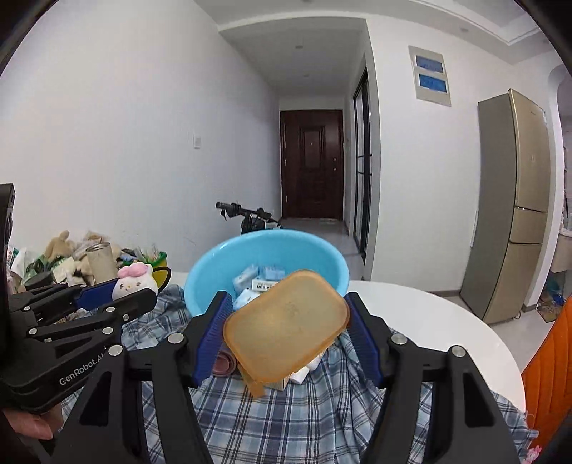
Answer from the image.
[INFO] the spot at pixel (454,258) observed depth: 1.47 metres
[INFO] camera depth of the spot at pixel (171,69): 0.87 metres
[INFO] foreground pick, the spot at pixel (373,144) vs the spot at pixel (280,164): The spot at pixel (373,144)
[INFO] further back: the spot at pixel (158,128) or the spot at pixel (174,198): The spot at pixel (174,198)
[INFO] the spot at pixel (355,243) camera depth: 3.03 metres
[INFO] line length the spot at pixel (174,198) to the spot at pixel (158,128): 0.43 metres
